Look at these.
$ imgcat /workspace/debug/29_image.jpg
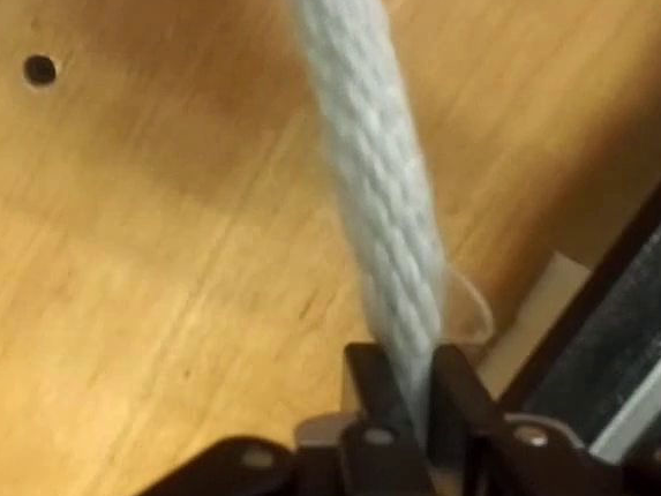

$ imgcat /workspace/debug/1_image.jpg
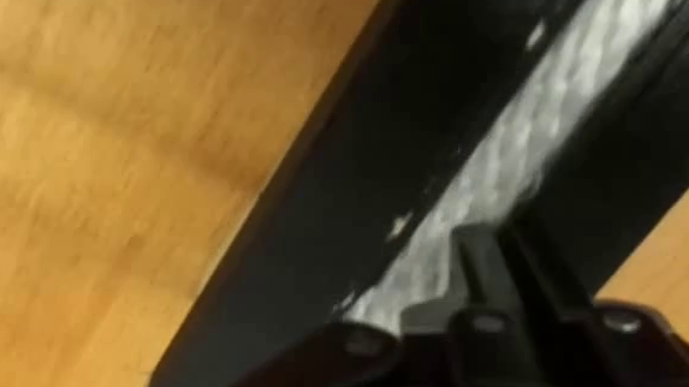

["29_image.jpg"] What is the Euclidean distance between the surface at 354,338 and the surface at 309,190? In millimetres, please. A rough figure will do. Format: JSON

{"estimate_mm": 55}

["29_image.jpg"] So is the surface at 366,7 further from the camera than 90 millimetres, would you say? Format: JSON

{"estimate": true}

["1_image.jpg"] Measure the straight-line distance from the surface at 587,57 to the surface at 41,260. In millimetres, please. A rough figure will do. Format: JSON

{"estimate_mm": 155}

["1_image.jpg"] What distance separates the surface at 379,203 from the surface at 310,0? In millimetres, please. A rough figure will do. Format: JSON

{"estimate_mm": 62}

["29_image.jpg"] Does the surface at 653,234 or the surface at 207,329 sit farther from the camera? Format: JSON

{"estimate": "surface at 207,329"}

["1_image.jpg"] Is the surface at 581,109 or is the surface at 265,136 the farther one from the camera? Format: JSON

{"estimate": "surface at 265,136"}

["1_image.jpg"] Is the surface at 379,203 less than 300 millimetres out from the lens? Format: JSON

{"estimate": true}

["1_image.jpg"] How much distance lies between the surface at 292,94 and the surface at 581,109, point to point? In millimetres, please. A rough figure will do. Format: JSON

{"estimate_mm": 80}

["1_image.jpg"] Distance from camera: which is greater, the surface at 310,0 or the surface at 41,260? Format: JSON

{"estimate": "surface at 41,260"}

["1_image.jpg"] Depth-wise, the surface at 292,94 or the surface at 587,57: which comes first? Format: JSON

{"estimate": "surface at 587,57"}

